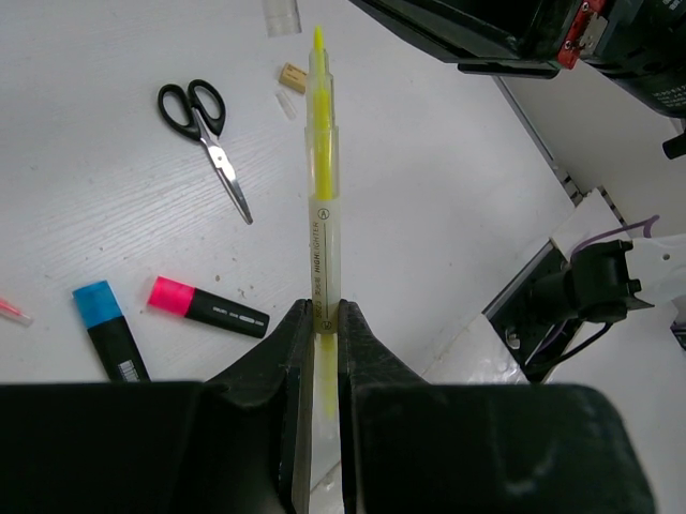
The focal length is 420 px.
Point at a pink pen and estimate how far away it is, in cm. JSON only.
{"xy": [13, 313], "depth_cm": 30.8}
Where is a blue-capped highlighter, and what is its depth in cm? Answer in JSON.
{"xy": [101, 313], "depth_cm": 32.4}
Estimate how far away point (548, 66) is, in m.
0.126
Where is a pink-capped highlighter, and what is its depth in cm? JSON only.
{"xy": [184, 300], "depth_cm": 35.4}
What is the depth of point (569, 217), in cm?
67.4
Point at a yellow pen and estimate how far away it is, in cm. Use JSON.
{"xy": [323, 131], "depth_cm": 11.6}
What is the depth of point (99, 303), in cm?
32.5
